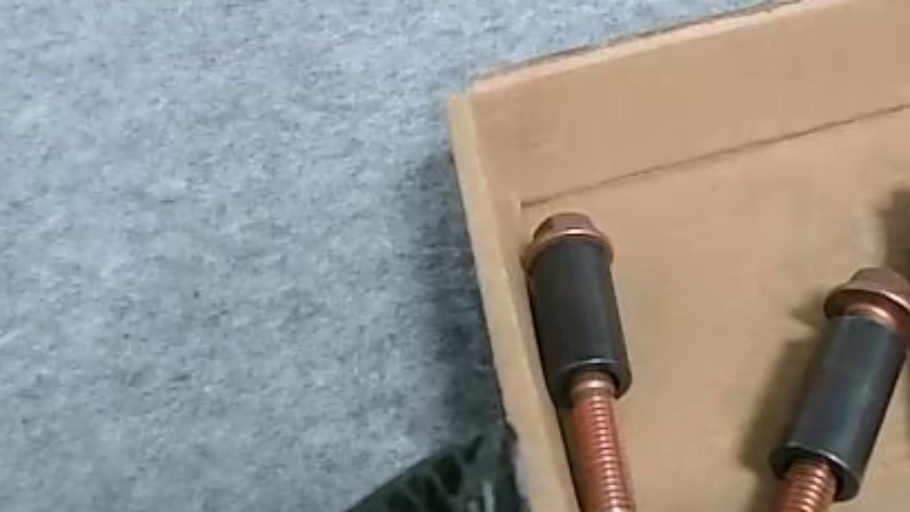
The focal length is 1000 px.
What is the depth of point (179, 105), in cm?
30.8
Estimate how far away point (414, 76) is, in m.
0.30
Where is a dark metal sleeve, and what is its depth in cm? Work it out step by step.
Position in the image: (855, 372)
Endpoints: (804, 388), (882, 420)
Size in the image = √((882 − 804)² + (420 − 388)²) = 84 px
Real size ≈ 1.6 cm
Depth = focal length × real size ÷ size in the image = 1000 × 1.6 ÷ 84 = 19.0 cm
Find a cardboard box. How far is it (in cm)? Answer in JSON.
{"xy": [750, 150], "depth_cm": 26.2}
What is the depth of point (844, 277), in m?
0.23
